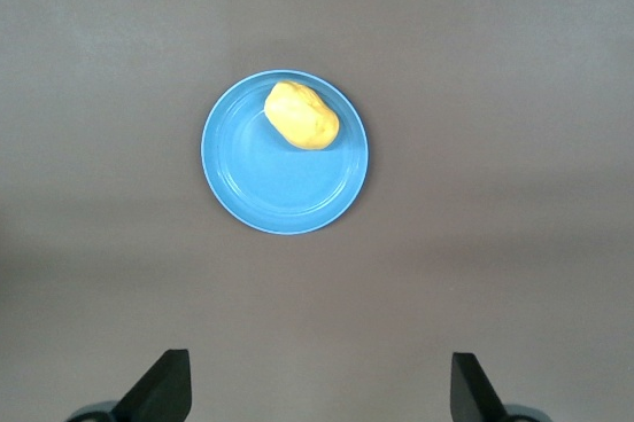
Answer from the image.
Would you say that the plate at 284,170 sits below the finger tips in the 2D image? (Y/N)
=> N
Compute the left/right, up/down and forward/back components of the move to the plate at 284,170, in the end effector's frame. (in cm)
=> 7.3cm left, 5.3cm up, 39.9cm forward
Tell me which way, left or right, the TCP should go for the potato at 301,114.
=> left
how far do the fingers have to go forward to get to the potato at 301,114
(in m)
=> 0.344m
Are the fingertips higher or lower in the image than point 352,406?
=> higher
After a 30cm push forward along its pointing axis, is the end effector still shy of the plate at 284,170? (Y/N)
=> Y
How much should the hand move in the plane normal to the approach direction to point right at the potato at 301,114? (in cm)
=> 4.4cm left, 11.7cm up
